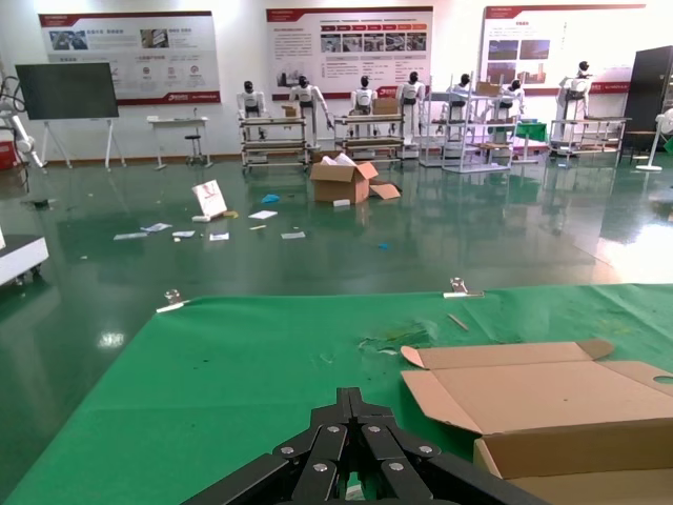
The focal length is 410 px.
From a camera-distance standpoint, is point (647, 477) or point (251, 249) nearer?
point (647, 477)

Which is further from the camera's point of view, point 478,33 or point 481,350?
point 478,33

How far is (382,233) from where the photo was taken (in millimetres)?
3407

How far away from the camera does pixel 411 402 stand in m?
0.517

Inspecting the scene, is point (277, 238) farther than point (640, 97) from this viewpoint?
No

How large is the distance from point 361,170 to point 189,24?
3.225 meters

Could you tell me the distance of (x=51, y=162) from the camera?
19.388 ft

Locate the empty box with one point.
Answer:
(568, 421)

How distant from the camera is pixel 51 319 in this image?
84.15 inches

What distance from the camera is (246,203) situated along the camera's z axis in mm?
4296

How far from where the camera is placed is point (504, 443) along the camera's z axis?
38.2 cm

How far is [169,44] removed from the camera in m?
5.358

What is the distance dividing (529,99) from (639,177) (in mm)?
1823

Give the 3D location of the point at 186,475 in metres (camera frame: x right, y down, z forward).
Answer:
(-0.150, 0.230, 0.419)

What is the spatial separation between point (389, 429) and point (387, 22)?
6.333 m

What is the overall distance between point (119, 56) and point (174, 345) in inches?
234.97

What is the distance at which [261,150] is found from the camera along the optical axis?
18.403 feet

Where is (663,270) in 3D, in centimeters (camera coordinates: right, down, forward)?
(210.5, 13.1, 260.6)
